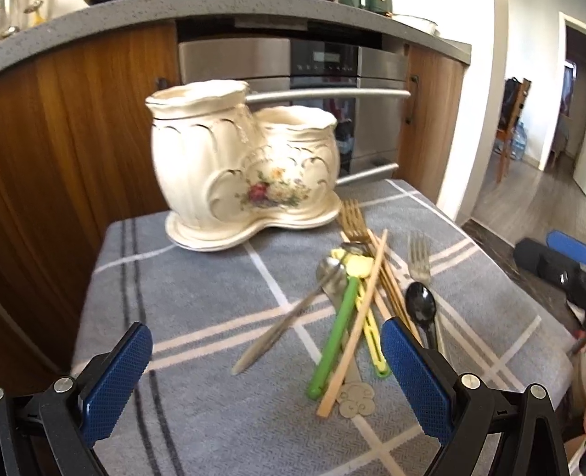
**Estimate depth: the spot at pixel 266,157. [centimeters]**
I'd estimate 22.8 cm.

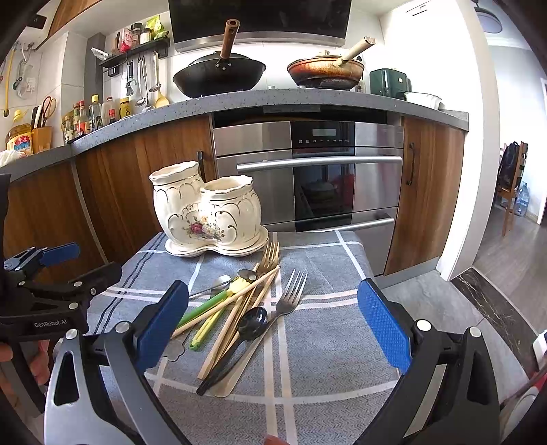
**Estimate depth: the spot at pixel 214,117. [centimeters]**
I'd estimate 48.5 cm.

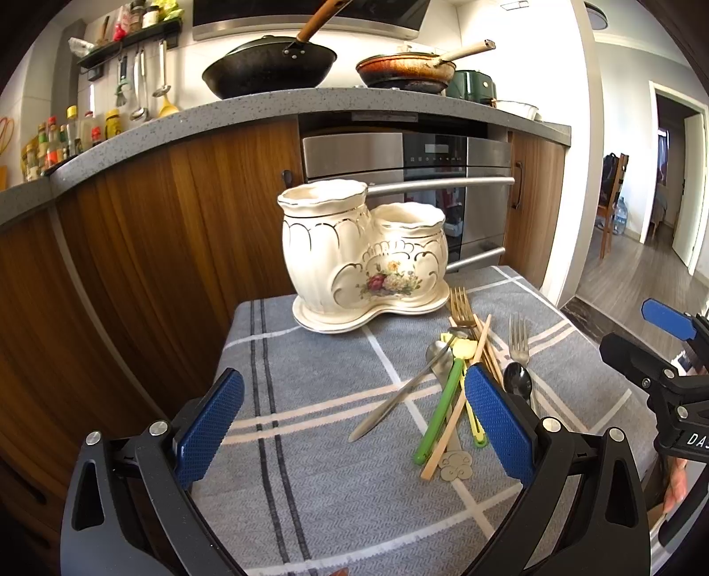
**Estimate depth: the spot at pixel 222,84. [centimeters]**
I'd estimate 45.1 cm.

